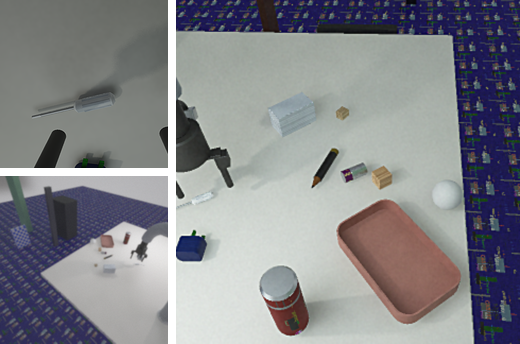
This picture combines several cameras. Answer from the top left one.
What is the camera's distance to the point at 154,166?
0.652 feet

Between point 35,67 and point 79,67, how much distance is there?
41 mm

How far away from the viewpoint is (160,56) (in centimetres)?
12.8

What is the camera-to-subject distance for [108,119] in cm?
16.8

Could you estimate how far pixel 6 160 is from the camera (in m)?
0.219

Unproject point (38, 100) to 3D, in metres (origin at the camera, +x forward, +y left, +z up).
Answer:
(0.167, 0.047, -0.017)

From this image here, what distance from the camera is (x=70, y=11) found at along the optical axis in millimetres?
123

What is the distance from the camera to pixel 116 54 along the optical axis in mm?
133

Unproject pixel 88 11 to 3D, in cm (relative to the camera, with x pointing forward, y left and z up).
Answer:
(12.1, -0.4, 6.0)

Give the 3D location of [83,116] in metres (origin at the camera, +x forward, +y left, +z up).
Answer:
(0.171, 0.000, -0.038)

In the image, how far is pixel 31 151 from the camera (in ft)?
0.675

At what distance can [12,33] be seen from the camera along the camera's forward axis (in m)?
0.138

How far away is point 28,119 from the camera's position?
0.594 feet
